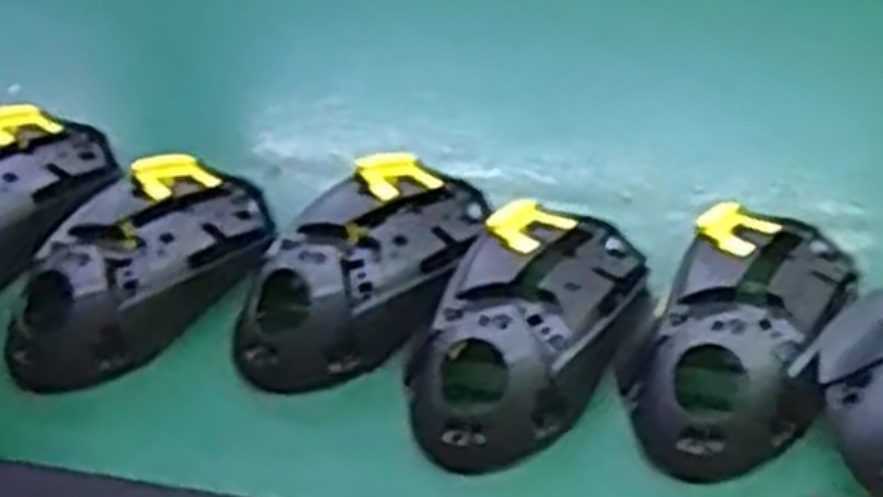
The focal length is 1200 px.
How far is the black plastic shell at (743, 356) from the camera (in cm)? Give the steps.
Opposite edges: (806, 222), (672, 478)
Real span ≈ 10.4 cm
Span in pixels = √((806 - 672)² + (478 - 222)²) = 289 px
Distance from the camera = focal length · real span / span in pixels = 1200 · 10.4 / 289 = 43.2 cm
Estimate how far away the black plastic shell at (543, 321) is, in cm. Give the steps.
Opposite edges: (596, 217), (443, 469)
Real span ≈ 11.0 cm
Span in pixels = √((596 - 443)² + (469 - 217)²) = 295 px
Distance from the camera = focal length · real span / span in pixels = 1200 · 11.0 / 295 = 44.7 cm
